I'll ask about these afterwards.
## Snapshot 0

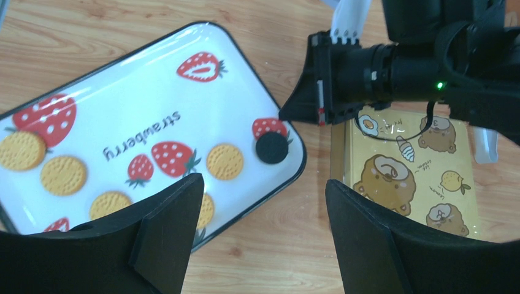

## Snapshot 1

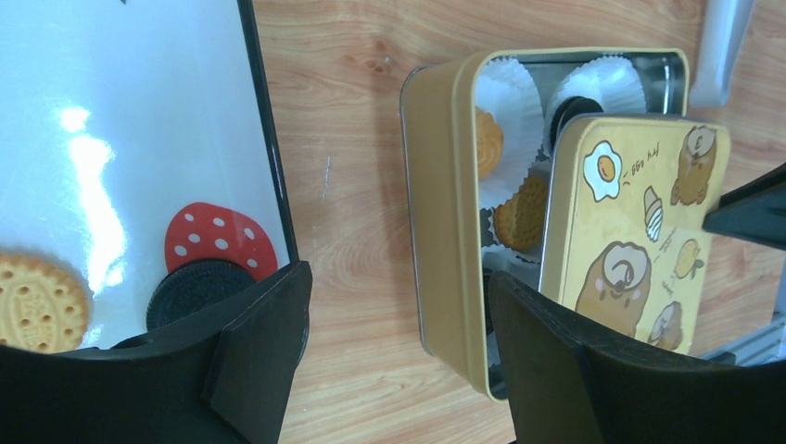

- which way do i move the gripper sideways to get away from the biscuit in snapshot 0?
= right
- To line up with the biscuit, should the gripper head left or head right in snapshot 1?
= right
